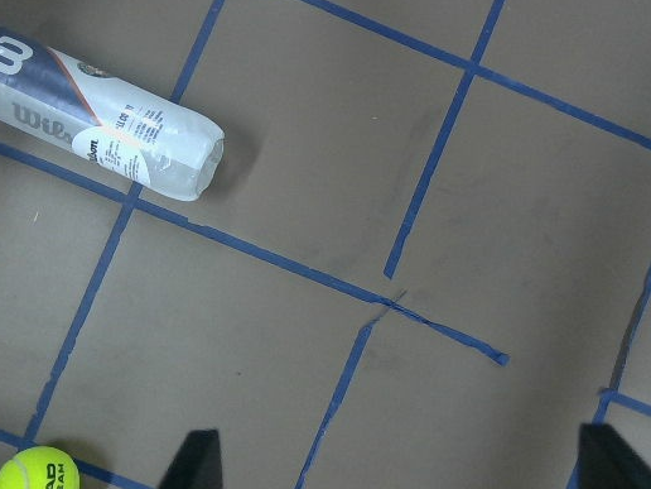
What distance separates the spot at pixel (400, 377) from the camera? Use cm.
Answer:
Roughly 55.1 centimeters.
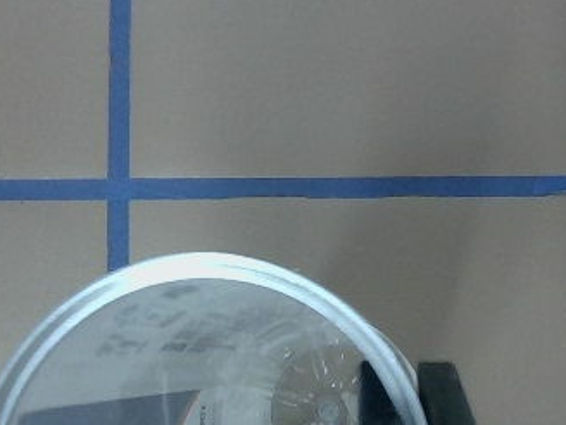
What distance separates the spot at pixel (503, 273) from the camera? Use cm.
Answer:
Roughly 36.7 centimeters.
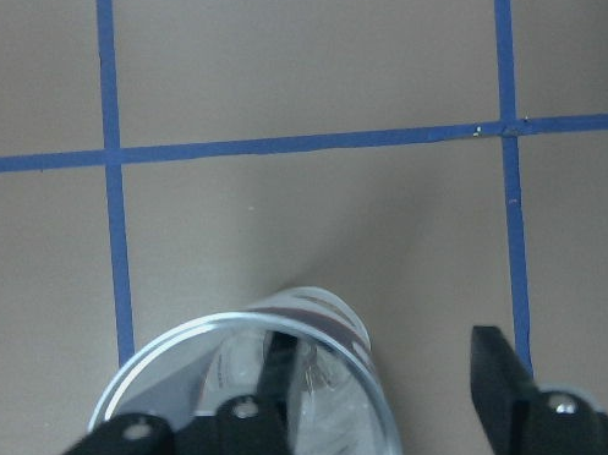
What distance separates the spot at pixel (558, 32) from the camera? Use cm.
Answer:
Roughly 33.7 centimeters.
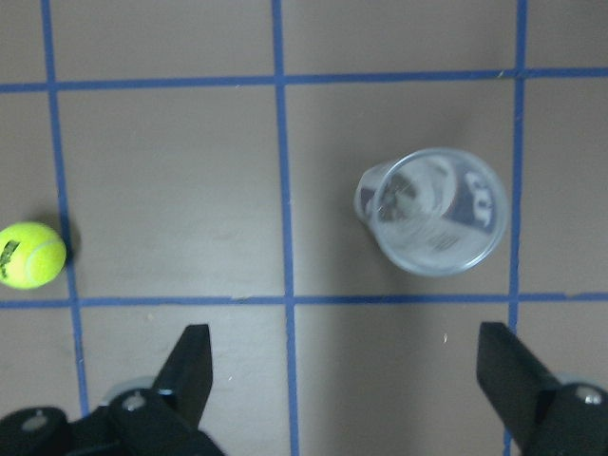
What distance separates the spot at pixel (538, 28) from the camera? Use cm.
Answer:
Roughly 44.1 centimeters.
